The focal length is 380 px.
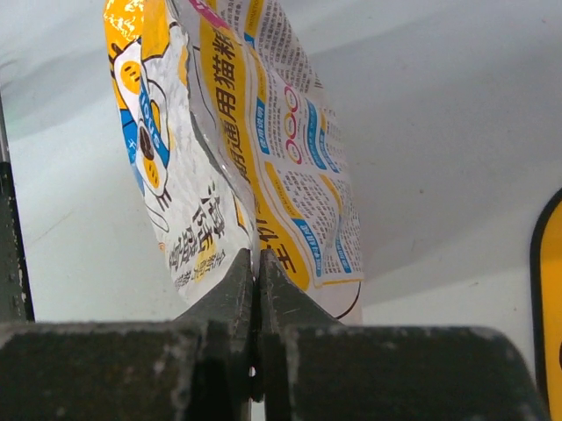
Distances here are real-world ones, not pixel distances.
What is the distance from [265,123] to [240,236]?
0.297 feet

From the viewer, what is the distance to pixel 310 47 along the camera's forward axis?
451 millimetres

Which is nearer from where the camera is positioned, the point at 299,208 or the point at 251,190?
the point at 251,190

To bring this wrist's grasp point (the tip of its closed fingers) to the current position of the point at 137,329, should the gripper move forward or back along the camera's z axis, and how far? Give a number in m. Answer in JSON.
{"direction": "back", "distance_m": 0.115}

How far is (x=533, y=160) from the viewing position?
0.40m

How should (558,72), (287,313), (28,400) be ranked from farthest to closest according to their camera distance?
(558,72), (287,313), (28,400)

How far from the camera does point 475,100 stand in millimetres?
419

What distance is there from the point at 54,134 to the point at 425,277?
0.47m

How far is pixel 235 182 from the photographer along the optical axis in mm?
163

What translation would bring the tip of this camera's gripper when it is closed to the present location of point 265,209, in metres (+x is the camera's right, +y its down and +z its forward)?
(0.002, -0.019, 0.039)

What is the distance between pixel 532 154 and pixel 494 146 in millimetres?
37

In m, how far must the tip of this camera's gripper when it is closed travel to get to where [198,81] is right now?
0.09

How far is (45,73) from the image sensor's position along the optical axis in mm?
481

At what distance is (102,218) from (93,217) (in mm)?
12

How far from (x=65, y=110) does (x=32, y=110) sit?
48 mm

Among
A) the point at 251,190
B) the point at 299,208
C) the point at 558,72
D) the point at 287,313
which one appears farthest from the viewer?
the point at 558,72

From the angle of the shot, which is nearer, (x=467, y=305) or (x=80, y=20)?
(x=467, y=305)

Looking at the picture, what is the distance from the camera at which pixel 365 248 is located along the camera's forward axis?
39.8cm

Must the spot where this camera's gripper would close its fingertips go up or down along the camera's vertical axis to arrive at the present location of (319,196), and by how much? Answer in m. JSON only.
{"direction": "up", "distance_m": 0.026}

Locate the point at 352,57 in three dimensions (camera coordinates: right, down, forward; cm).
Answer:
(8.2, -17.8, 44.3)

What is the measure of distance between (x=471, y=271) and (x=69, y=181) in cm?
46.1

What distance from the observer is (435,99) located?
0.42m

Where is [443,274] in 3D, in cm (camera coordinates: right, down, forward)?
(16.2, 6.4, 38.7)

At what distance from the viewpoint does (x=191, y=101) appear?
6.90 inches

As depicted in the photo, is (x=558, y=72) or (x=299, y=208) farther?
(x=558, y=72)

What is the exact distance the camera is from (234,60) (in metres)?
0.21

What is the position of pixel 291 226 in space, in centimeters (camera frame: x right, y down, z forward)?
(0.5, 0.8, 19.7)
